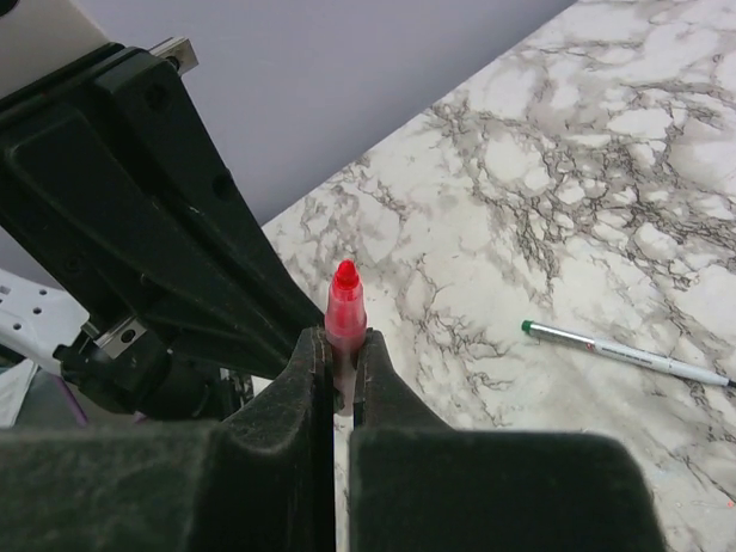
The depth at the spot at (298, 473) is 6.8 cm.
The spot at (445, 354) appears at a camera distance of 38.6 cm.
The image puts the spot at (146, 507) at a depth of 3.1 cm.
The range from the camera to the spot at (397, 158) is 60.6 cm.
